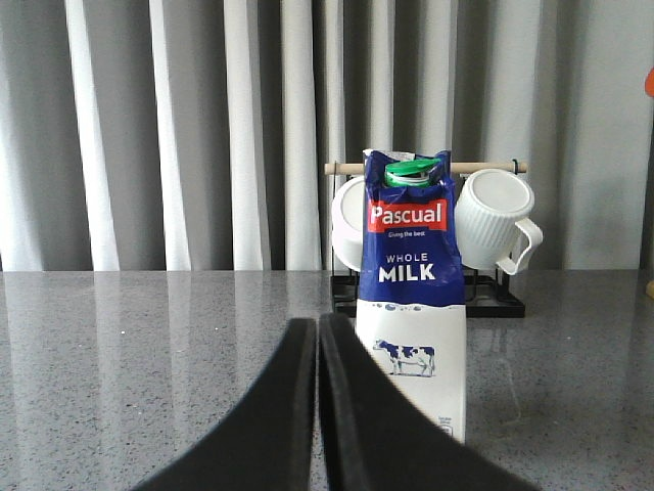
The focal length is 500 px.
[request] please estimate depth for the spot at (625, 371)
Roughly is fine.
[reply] 462 mm
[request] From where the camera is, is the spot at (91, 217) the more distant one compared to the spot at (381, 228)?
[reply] yes
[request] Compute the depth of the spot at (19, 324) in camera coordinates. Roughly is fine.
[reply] 580 mm
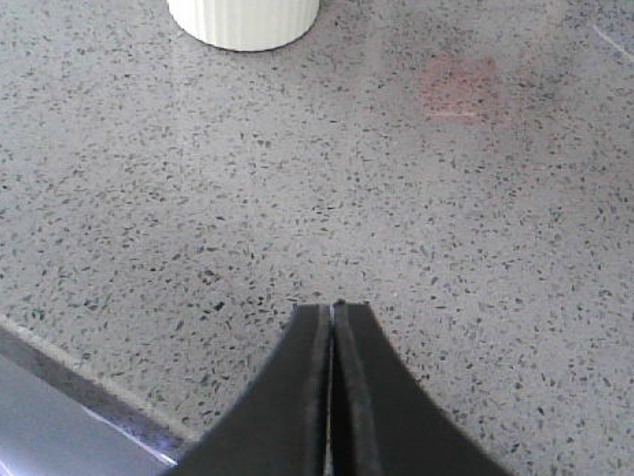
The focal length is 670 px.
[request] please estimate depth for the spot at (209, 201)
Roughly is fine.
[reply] 248 mm
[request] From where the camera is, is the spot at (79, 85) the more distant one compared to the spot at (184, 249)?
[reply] yes
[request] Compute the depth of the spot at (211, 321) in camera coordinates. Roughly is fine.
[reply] 219 mm
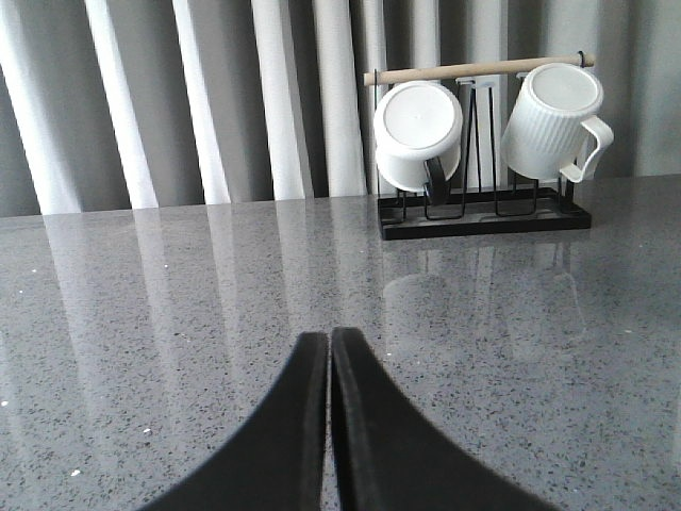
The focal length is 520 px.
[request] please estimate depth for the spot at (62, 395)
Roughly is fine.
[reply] 350 mm
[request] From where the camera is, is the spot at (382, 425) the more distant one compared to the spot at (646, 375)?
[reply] no
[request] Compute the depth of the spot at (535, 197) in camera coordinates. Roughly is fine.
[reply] 601 mm
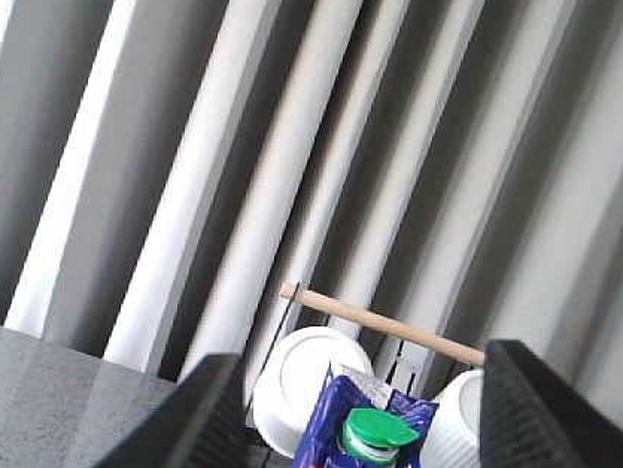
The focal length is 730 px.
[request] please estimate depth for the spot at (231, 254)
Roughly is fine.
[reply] 816 mm
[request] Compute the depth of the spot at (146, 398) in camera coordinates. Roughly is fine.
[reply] 754 mm
